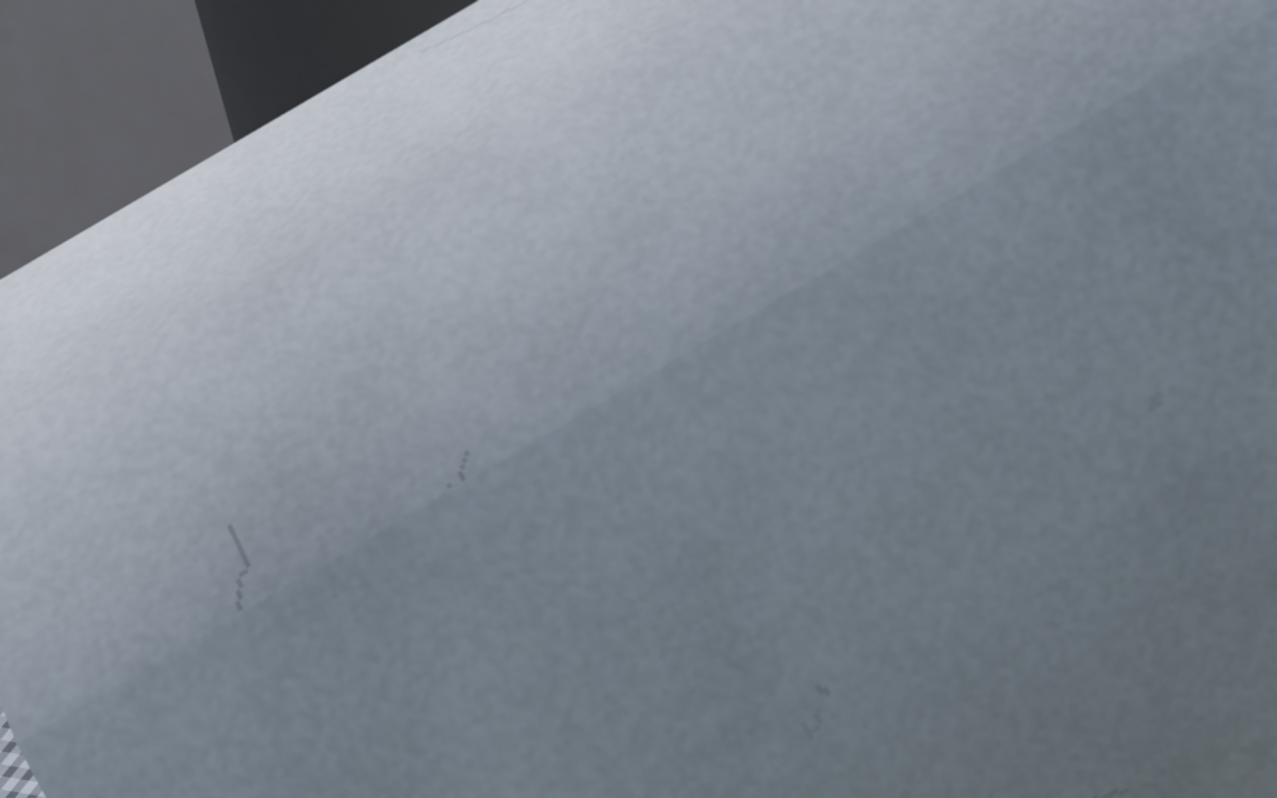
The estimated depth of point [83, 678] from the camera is 7.9in.
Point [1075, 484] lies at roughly 7.8in from the camera.
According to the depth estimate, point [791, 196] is 8.1in from the camera.
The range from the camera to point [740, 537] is 7.8in.
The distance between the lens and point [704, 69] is 8.3in.
